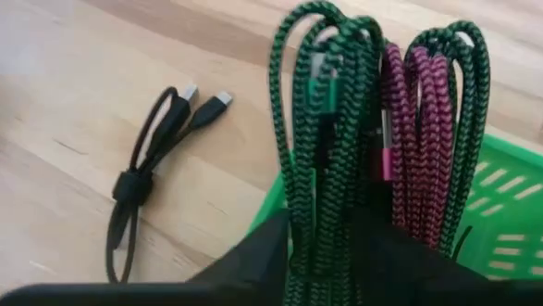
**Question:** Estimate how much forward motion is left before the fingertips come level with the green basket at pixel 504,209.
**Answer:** 2.5 cm

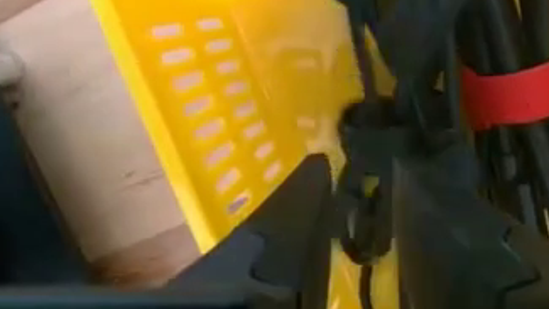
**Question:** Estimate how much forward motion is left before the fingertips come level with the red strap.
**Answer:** 2.3 cm

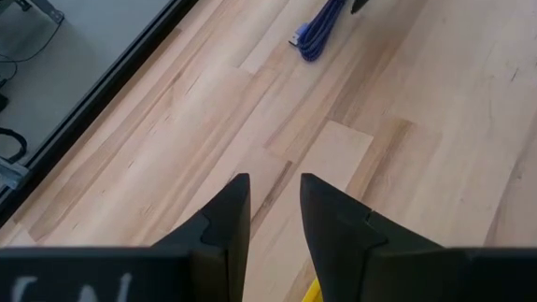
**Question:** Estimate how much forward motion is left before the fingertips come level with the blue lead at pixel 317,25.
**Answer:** 24.4 cm

